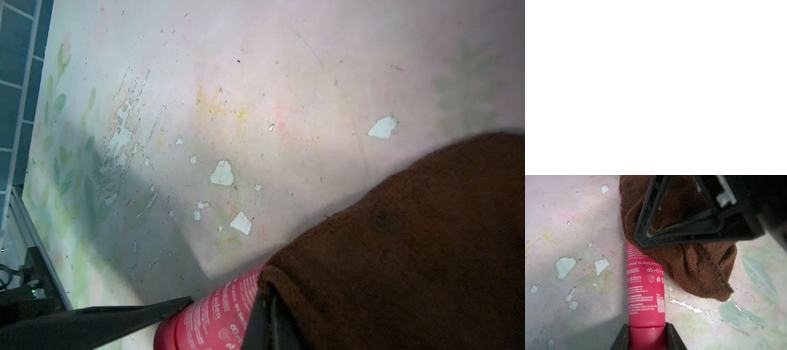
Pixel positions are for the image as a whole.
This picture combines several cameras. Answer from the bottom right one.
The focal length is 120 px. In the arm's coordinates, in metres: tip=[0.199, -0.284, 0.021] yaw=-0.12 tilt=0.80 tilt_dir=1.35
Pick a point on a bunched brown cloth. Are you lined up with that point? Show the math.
Bunched brown cloth: pixel (700, 267)
Where the gripper would land, going straight down: (647, 324)
Gap right in the image ≈ 0.034 m
Gap up in the image ≈ 0.038 m
Image right, in the arm's axes = (cos(yaw), sin(yaw)) = (cos(-0.12), sin(-0.12)) = (0.993, -0.120)
Image up, in the arm's axes = (-sin(yaw), cos(yaw)) = (0.120, 0.993)
Move = gap right × image right + gap up × image up = 0.034 × (0.993, -0.120) + 0.038 × (0.120, 0.993) = (0.038, 0.034) m
Goal = tip + move = (0.199, -0.284) + (0.038, 0.034) = (0.237, -0.250) m
Distance to move = √(0.038² + 0.034²) = 0.051 m
Lined up (within 0.02 m)? 0.051 ≥ 0.02, so no
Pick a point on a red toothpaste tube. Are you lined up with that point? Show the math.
Red toothpaste tube: pixel (646, 288)
Where the gripper would land, going straight down: (647, 324)
Gap right in the image ≈ -0.002 m
Gap up in the image ≈ 0.026 m
Image right, in the arm's axes = (cos(yaw), sin(yaw)) = (cos(-0.12), sin(-0.12)) = (0.993, -0.120)
Image up, in the arm's axes = (-sin(yaw), cos(yaw)) = (0.120, 0.993)
Move = gap right × image right + gap up × image up = -0.002 × (0.993, -0.120) + 0.026 × (0.120, 0.993) = (0.001, 0.026) m
Goal = tip + move = (0.199, -0.284) + (0.001, 0.026) = (0.200, -0.258) m
Distance to move = √(0.001² + 0.026²) = 0.026 m
Lined up (within 0.02 m)? 0.026 ≥ 0.02, so no
